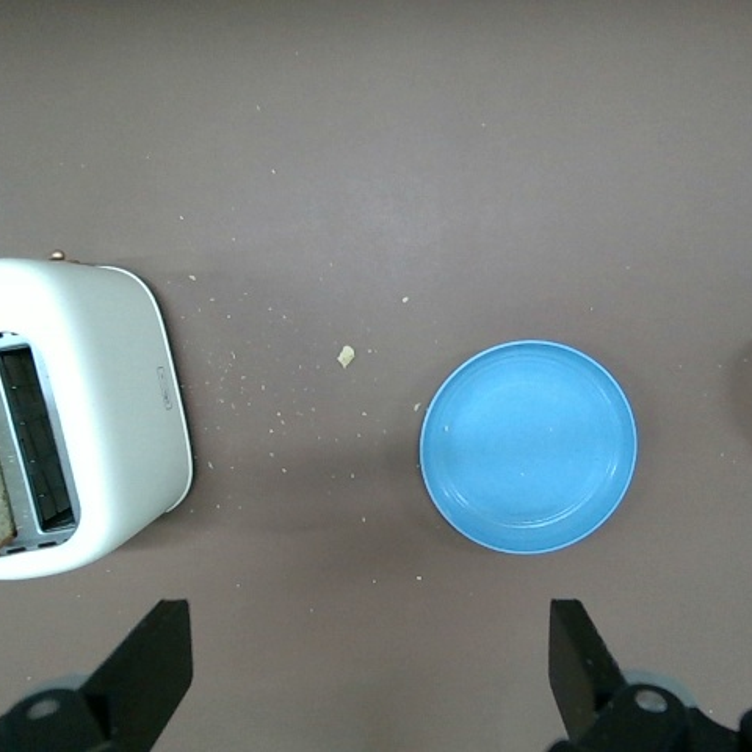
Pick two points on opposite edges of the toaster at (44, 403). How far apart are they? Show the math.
Physical size: about 21.3 cm
Edges: (8, 259), (84, 564)
Size in the image = sqrt((84 - 8)^2 + (564 - 259)^2) = 314 px
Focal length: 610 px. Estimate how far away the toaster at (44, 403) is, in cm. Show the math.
Distance = focal length * physical size / size in the image = 610 * 21.3 / 314 = 41.4 cm
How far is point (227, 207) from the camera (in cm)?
54.8
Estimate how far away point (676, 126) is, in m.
0.55
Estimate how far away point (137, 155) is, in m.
0.54
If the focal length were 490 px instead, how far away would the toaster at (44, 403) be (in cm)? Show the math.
Distance = focal length * physical size / size in the image = 490 * 21.3 / 314 = 33.2 cm
